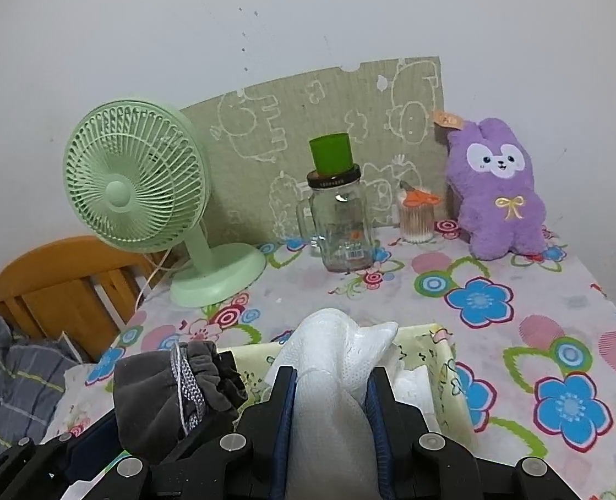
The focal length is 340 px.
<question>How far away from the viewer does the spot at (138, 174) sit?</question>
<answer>The spot at (138, 174) has a depth from the camera of 0.358 metres.</answer>
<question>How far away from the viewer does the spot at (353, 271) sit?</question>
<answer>The spot at (353, 271) has a depth from the camera of 0.476 metres.</answer>
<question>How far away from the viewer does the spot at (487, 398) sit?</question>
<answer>The spot at (487, 398) has a depth from the camera of 0.243 metres.</answer>
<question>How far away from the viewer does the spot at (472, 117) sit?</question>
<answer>The spot at (472, 117) has a depth from the camera of 0.478 metres.</answer>
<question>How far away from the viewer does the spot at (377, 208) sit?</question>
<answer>The spot at (377, 208) has a depth from the camera of 0.581 metres.</answer>
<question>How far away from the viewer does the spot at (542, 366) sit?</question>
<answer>The spot at (542, 366) has a depth from the camera of 0.250 metres.</answer>
